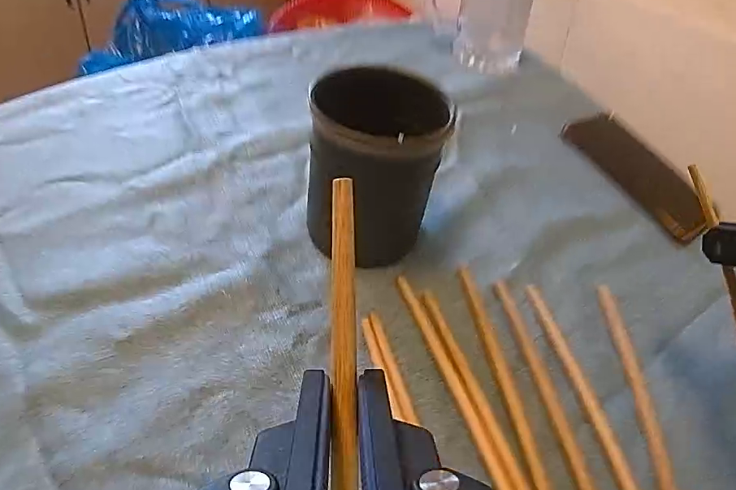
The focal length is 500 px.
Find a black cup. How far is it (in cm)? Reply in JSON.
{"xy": [379, 170], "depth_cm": 26.5}
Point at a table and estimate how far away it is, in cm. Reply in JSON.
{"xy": [89, 284], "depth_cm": 28.8}
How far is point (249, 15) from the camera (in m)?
0.69
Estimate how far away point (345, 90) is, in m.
0.29
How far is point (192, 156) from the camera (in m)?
0.38
